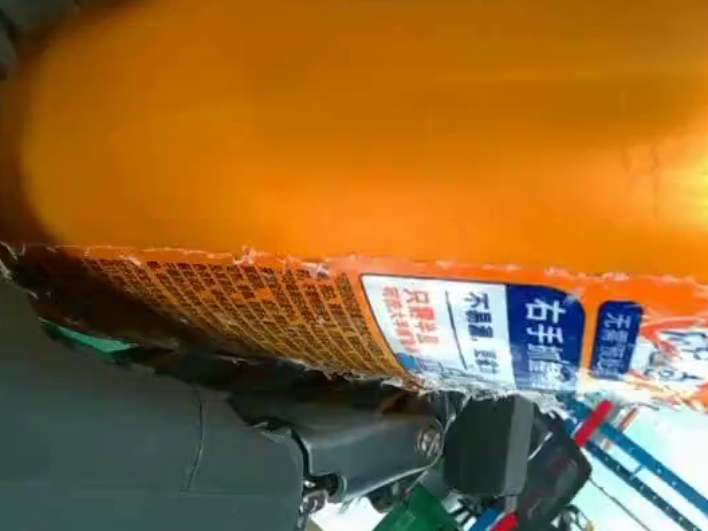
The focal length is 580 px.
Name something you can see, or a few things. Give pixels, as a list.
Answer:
- bottle (459, 114)

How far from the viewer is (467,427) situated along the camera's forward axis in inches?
36.80

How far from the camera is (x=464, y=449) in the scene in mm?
926

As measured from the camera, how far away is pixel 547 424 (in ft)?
6.300

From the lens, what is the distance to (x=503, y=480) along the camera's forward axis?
90.2 centimetres
